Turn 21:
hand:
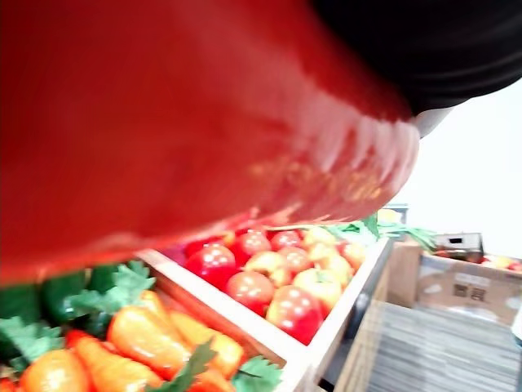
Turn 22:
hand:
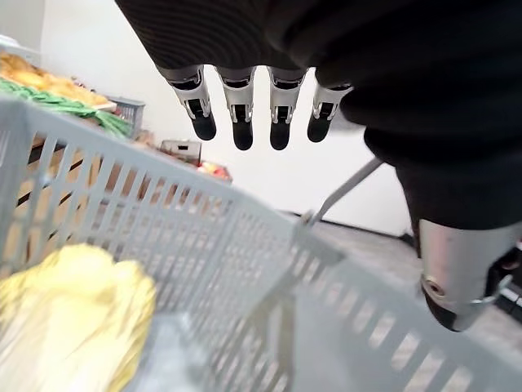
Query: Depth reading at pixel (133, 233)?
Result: About 284 millimetres.
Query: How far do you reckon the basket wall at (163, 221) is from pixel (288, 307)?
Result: About 175 millimetres.
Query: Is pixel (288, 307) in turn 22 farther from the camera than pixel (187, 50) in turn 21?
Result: Yes.
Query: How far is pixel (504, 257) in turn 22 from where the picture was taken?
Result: About 123 millimetres.
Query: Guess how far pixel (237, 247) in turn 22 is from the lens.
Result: About 320 millimetres.
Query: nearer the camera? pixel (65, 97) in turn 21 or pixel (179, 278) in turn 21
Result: Pixel (65, 97) in turn 21.
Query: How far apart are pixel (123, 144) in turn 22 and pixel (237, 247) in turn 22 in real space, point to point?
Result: About 173 millimetres.
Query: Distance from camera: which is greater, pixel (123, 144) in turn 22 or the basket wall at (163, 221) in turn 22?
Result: The basket wall at (163, 221) in turn 22.
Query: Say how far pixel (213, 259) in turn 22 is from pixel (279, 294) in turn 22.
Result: About 122 millimetres.
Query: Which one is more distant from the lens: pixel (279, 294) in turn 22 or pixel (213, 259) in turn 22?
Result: Pixel (213, 259) in turn 22.
